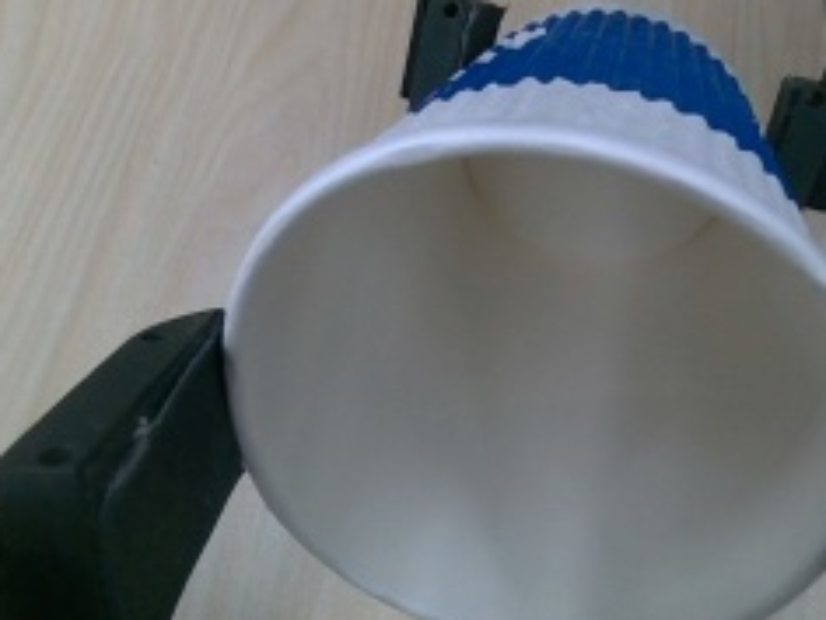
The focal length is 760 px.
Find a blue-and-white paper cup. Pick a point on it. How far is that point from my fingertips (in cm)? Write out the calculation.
Where the fingertips would meet: pixel (510, 355), depth ≈ 11.4 cm
Blue-and-white paper cup: pixel (554, 376), depth ≈ 13.4 cm
Ahead = object depth - fingertip depth = 13.4 - 11.4 = 2.0 cm
Right of the fingertips ≈ 1.0 cm
Down from the fingertips ≈ 0.5 cm
Distance = √(ahead² + right² + down²) = √(2.0² + 1.0² + 0.5²) = 2.3 cm
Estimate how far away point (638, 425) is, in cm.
11.9
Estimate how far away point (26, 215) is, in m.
0.262
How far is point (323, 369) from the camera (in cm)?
10.3
